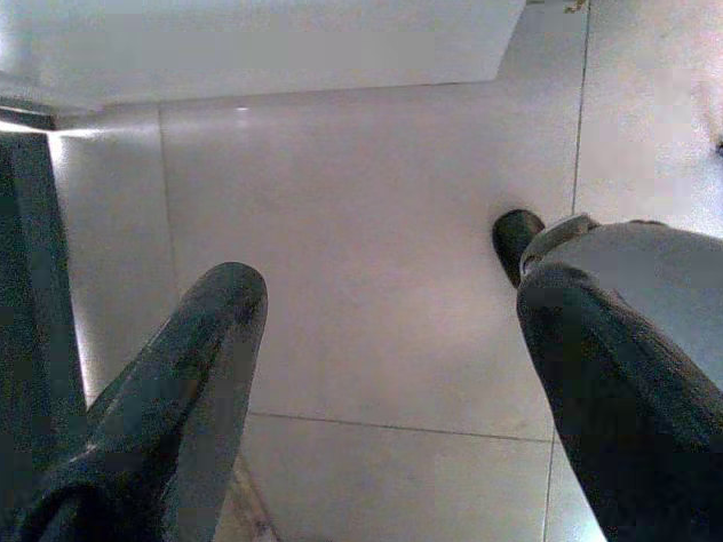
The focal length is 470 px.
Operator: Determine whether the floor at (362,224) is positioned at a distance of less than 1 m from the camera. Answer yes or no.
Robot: yes
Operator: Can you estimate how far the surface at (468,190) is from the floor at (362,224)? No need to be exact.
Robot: 0.15 m
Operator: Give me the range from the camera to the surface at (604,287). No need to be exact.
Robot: 0.09 m
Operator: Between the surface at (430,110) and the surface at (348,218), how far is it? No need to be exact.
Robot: 0.17 m
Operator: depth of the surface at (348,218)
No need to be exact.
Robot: 0.63 m
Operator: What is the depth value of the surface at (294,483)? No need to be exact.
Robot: 0.72 m
